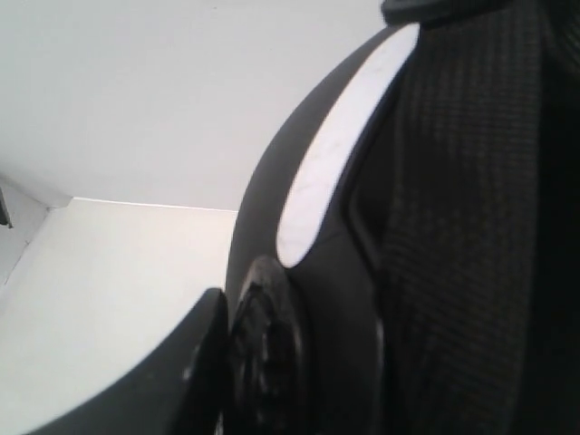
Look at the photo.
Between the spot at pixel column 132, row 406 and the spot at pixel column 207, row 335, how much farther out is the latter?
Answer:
2.3cm
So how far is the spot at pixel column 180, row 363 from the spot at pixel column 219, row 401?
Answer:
2.3cm
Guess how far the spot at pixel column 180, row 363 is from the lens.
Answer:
7.9cm
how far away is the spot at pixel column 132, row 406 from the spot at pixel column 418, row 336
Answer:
4.3cm
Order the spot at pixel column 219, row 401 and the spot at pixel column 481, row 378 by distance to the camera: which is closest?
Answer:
the spot at pixel column 481, row 378
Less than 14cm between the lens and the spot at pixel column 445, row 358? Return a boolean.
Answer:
true
